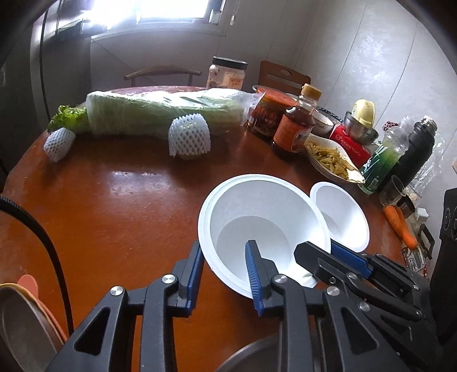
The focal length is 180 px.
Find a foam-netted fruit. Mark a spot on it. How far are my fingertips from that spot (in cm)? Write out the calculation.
Where the fingertips would meet: pixel (226, 245), depth ≈ 13.1 cm
Foam-netted fruit: pixel (188, 137), depth ≈ 22.1 cm
Ahead = object depth − fingertip depth = 22.1 − 13.1 = 9.0 cm
Right of the fingertips ≈ -5.1 cm
Down from the fingertips ≈ -11.8 cm
Total distance = √(ahead² + right² + down²) = √(9.0² + (-5.1)² + (-11.8)²) = 15.7 cm
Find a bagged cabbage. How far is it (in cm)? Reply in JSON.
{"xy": [160, 114], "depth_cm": 22.9}
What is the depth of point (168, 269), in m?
0.158
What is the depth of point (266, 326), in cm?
14.1
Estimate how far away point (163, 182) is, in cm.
22.5
